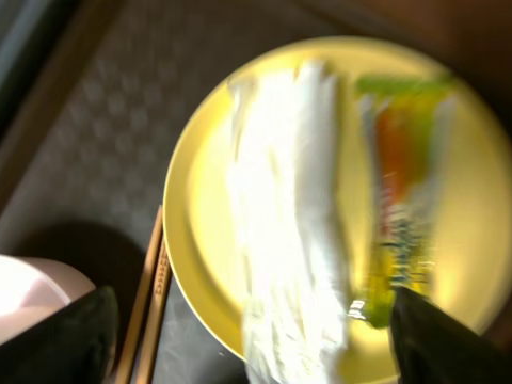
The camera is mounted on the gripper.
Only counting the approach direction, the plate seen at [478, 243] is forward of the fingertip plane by 0.083 meters.
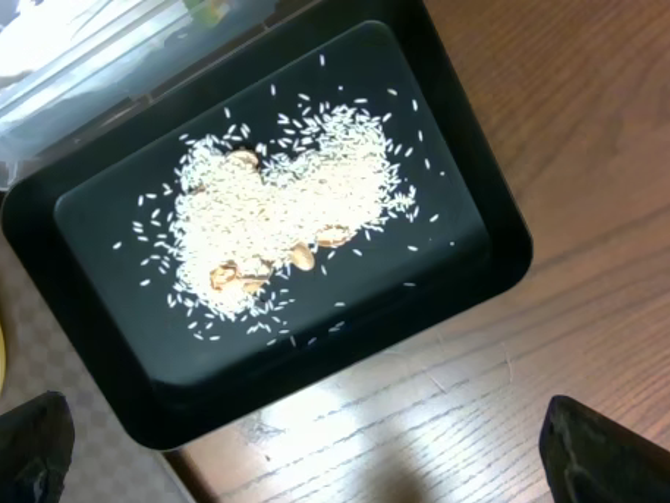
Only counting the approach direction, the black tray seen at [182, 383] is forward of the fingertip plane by 0.195 meters.
